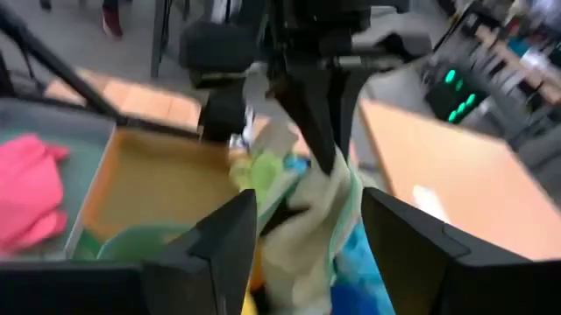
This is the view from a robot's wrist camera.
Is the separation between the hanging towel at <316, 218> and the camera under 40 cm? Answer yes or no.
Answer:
Yes.
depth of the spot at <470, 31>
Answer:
Roughly 328.7 cm.
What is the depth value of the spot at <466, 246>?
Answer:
That's 6.2 cm.
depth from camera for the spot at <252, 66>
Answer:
Depth: 19.1 cm.
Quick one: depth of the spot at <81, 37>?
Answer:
The spot at <81, 37> sits about 185.9 cm away.
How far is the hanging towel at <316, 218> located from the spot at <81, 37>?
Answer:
It's about 227.7 cm.
